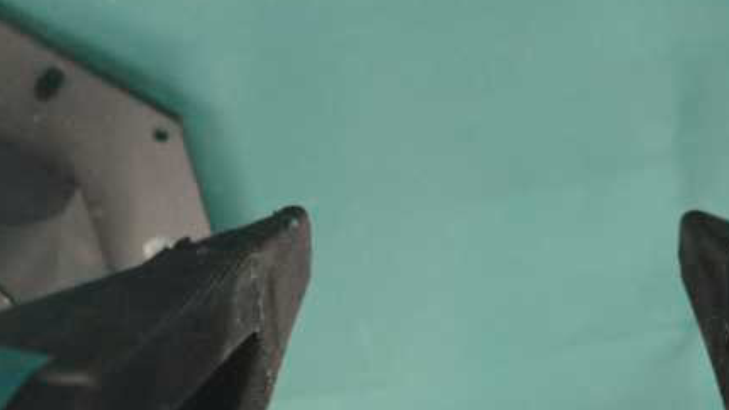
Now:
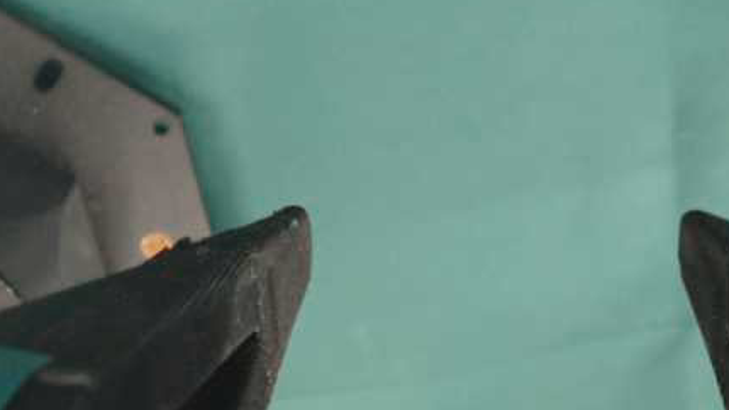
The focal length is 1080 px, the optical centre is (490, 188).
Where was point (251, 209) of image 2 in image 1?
[252, 210]
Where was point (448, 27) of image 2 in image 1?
[447, 31]
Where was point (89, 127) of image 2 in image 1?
[90, 134]
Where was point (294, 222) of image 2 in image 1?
on the gripper
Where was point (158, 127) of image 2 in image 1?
[159, 134]
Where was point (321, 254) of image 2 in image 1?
[324, 256]
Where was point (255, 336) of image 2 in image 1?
on the gripper
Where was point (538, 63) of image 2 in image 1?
[538, 65]
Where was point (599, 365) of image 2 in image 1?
[604, 364]
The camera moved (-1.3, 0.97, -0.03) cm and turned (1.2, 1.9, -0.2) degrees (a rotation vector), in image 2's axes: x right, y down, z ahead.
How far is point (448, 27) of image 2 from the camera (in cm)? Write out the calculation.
Same point in image 1: (447, 31)
Lens distortion: small
With the camera's turn undone = (447, 31) rotated by (-1.2, -1.9, 0.2) degrees = (412, 54)
Disparity in x = 412 - 448 = -36 px
Pixels from centre = 412 - 490 = -78 px
Depth = (focal length * move right - pixels from centre * move ahead) / disparity = (1080 * (-1.3) - (-78) * (-0.03)) / (-36) = (-1404 - 2.34) / (-36) = -1406.34 / (-36) = 39.1 cm
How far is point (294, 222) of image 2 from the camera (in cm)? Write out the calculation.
Same point in image 1: it moves with the camera, so can't triangulate
Depth: about 15.5 cm
